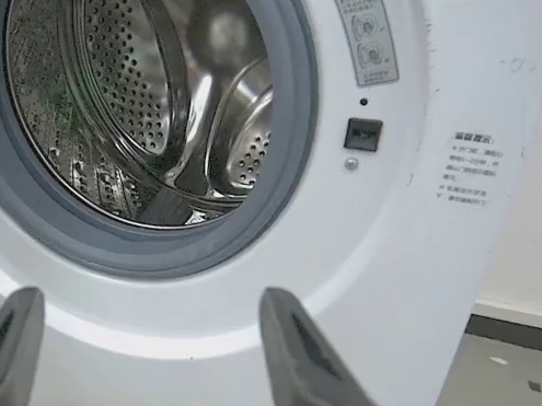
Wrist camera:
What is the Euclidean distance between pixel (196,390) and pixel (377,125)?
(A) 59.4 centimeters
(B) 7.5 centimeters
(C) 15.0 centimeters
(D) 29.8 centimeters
D
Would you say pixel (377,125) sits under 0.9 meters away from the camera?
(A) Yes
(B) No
A
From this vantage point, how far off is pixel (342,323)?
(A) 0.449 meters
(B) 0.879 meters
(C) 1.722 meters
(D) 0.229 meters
A
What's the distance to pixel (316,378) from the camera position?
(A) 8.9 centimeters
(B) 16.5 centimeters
A
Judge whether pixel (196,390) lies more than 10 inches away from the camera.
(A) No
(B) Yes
B
